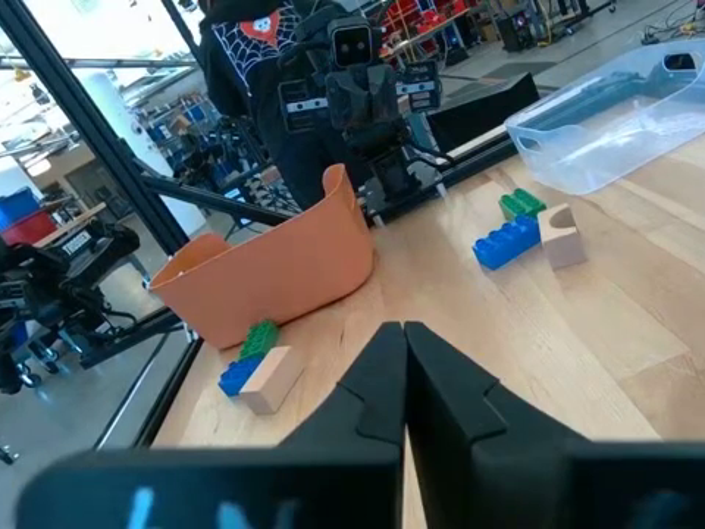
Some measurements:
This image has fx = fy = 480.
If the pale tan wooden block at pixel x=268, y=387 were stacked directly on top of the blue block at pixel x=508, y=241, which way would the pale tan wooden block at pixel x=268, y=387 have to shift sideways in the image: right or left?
Right.
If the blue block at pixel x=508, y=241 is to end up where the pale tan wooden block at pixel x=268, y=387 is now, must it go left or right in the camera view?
Left.
